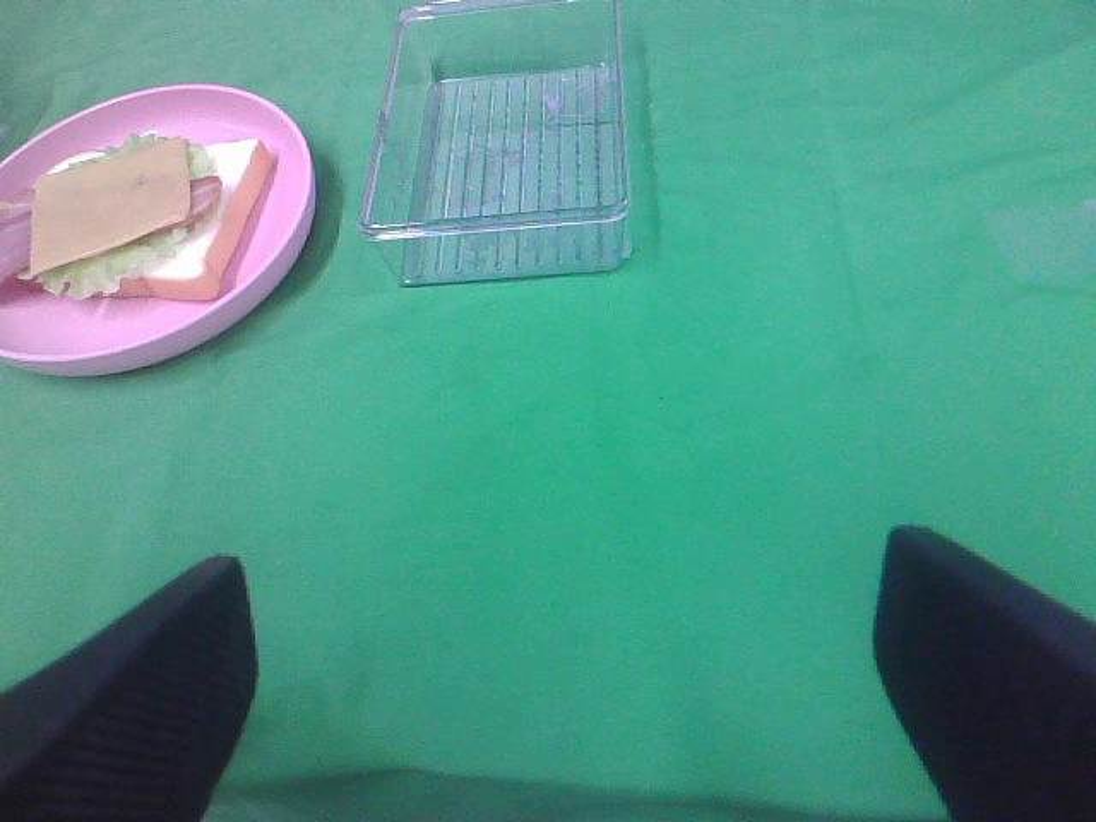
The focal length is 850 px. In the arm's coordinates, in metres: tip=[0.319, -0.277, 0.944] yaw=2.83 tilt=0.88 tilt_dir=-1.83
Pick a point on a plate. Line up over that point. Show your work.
Plate: at (55, 334)
Spot straight below the gripper: (573, 762)
Error right in the image ≈ -0.263 m
Error up in the image ≈ 0.209 m
Image right, in the arm's axes = (cos(yaw), sin(yaw)) = (cos(2.83), sin(2.83)) = (-0.952, 0.307)
Image up, in the arm's axes = (-sin(yaw), cos(yaw)) = (-0.307, -0.952)
Move = error right × image right + error up × image up = -0.263 × (-0.952, 0.307) + 0.209 × (-0.307, -0.952) = (0.186, -0.280) m
Goal = tip + move = (0.319, -0.277) + (0.186, -0.280) = (0.505, -0.557) m
Length of the move = √(0.186² + (-0.280)²) = 0.336 m
Lined up before the move (within 0.02 m)? 0.336 ≥ 0.02, so no
